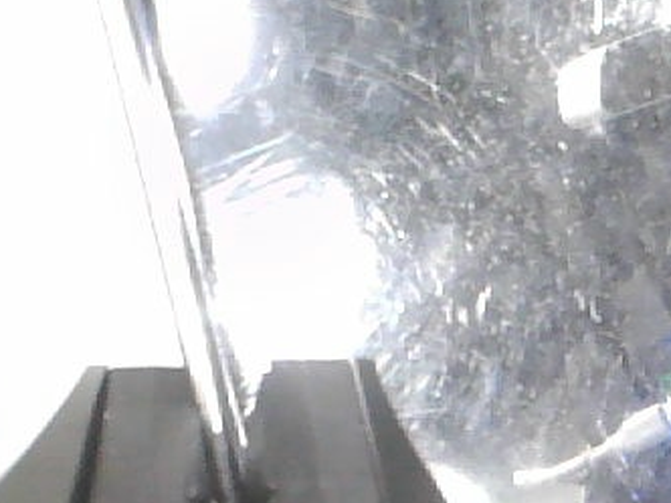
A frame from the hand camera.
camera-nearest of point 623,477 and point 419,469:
point 419,469
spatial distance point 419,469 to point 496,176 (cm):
10.3
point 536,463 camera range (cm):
19.5
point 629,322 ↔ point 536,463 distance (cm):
3.2
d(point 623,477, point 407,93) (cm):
8.2
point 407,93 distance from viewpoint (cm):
18.6
